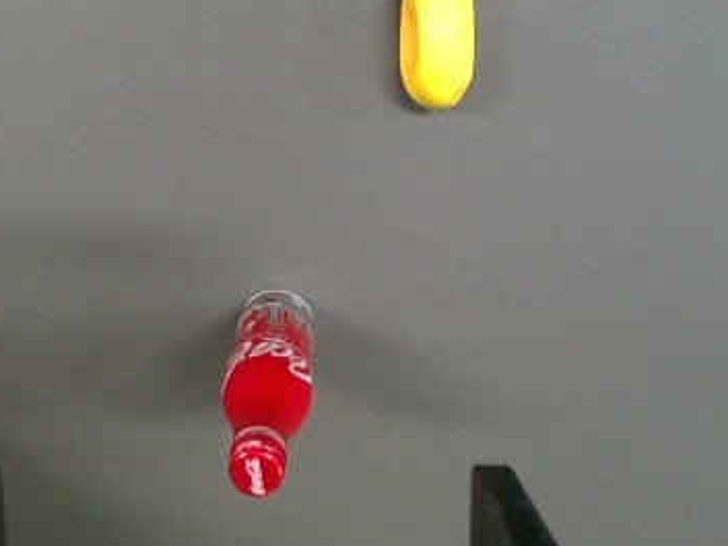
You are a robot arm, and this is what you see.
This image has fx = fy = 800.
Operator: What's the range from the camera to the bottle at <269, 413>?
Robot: 16.6 in
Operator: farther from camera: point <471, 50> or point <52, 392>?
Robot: Point <52, 392>
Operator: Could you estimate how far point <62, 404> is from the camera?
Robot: 22.4 in
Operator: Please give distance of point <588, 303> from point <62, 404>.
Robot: 15.0 in
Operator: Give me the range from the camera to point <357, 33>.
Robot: 19.8 in
